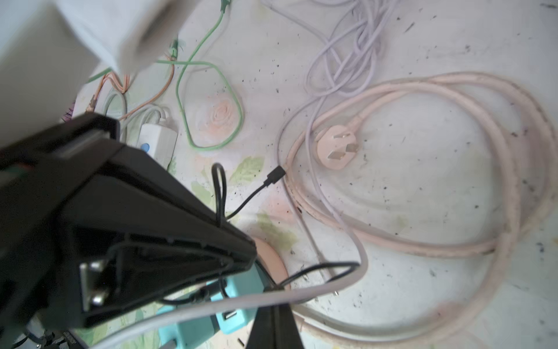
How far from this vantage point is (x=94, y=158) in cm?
7.7

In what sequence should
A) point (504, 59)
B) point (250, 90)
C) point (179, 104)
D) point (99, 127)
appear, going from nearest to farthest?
point (99, 127) < point (504, 59) < point (250, 90) < point (179, 104)

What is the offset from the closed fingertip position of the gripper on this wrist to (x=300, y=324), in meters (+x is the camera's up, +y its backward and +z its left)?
(-0.071, -0.087, -0.026)

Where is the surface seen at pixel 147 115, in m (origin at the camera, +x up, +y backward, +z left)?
(0.115, -0.349, 0.226)

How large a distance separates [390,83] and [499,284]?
0.16 metres

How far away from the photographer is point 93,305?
8.1cm

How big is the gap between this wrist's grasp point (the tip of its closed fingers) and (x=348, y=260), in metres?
0.10

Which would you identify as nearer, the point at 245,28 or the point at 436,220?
the point at 436,220

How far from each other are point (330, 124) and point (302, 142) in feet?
0.11

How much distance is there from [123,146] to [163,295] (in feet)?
0.23

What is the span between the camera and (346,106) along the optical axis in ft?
0.62

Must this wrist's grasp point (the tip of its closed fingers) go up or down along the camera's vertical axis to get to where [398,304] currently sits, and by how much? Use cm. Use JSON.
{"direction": "down", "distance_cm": 3.8}

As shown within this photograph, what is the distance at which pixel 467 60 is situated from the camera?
155 millimetres

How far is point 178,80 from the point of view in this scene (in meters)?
0.32

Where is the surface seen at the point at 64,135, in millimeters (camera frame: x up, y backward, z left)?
(20, -84, 90)

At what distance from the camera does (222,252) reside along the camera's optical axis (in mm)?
99

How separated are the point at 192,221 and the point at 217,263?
0.03m

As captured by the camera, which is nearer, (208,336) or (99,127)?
(99,127)

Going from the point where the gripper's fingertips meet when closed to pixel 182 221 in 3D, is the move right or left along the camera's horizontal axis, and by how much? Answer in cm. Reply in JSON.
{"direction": "left", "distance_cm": 3.9}

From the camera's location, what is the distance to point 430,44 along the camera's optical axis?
0.550ft

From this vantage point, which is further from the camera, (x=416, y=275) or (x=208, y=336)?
(x=208, y=336)

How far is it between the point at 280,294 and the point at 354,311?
0.398 ft

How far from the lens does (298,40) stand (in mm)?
229

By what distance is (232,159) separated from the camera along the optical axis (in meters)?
0.25

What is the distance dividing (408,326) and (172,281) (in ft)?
0.56

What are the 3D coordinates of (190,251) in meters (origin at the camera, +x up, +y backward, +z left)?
(-0.028, -0.087, 0.037)

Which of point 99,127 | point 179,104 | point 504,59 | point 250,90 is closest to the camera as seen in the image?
point 99,127
